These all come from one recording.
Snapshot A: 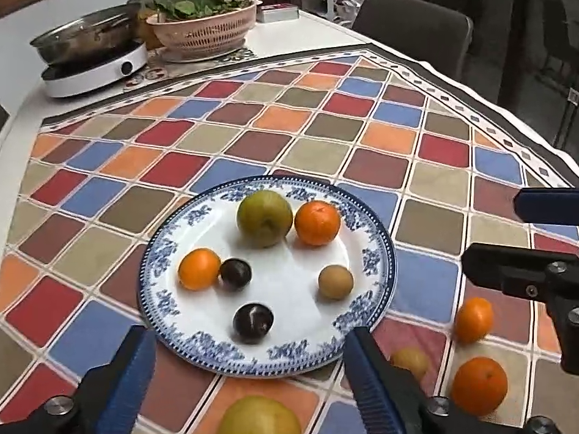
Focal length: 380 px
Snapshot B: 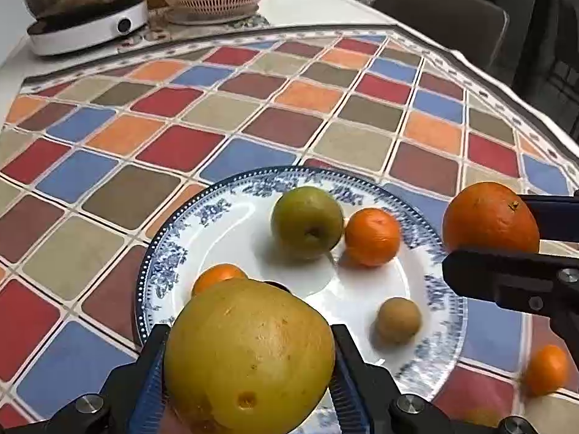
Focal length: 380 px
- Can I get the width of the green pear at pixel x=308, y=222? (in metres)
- about 0.048 metres
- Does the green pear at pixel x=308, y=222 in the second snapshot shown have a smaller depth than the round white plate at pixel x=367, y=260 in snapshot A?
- yes
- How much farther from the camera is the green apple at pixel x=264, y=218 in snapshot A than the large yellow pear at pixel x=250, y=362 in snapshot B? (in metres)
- 0.227 metres
